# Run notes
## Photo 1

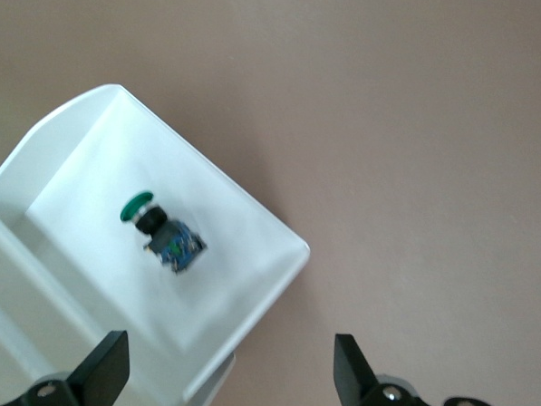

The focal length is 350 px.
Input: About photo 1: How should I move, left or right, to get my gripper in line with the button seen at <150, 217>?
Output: left
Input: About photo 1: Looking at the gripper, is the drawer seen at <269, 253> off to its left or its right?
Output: right
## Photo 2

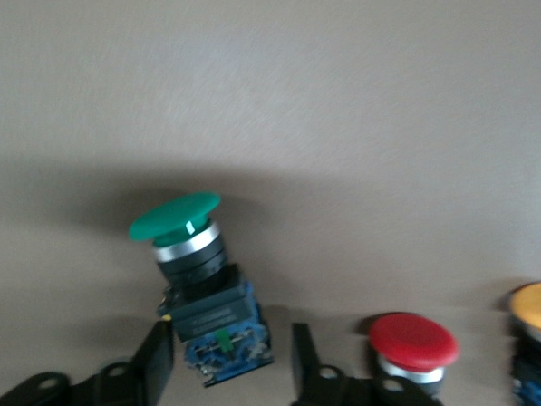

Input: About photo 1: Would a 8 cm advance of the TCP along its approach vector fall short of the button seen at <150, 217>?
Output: yes
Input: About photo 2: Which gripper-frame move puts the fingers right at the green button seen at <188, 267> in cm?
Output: left 1.8 cm, then up 4.0 cm, then back 1.4 cm
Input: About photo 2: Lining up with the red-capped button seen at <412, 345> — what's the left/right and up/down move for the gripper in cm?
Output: right 8.4 cm, then down 0.3 cm
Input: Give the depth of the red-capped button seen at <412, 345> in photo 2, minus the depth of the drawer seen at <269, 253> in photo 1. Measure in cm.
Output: -16.3 cm
